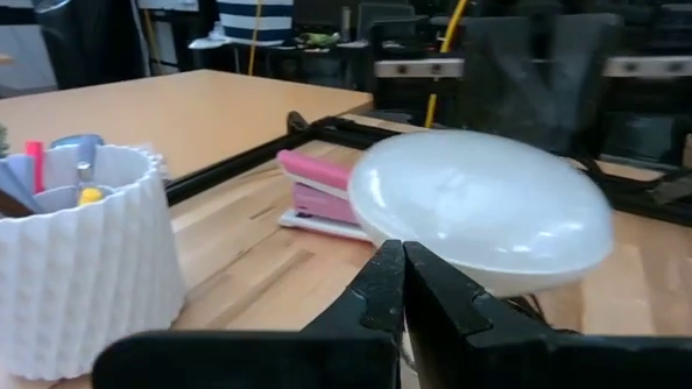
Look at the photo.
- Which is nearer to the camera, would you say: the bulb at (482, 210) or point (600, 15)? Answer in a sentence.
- That's the bulb at (482, 210).
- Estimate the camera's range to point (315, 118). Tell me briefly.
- Maybe 774 mm.
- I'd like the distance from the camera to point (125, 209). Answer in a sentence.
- It's roughly 220 mm from the lens.
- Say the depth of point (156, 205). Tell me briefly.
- 247 mm, roughly.
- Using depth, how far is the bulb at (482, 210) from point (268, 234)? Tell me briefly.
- Estimated: 303 mm.
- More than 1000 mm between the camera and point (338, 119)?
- no
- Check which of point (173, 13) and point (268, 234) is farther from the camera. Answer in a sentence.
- That would be point (173, 13).
